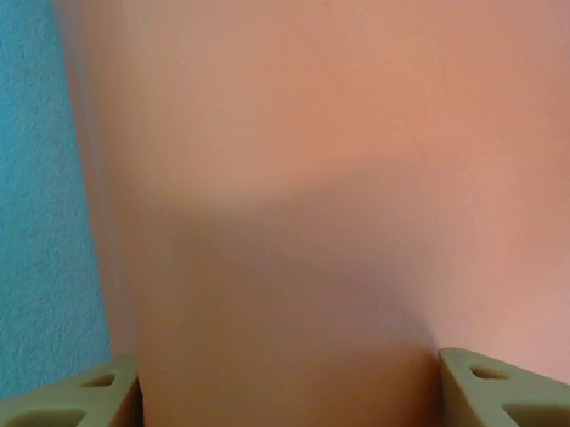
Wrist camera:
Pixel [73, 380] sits 8.2 cm from the camera.
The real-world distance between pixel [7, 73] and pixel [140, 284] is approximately 8.2 cm.
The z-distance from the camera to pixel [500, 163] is 10.3 cm.
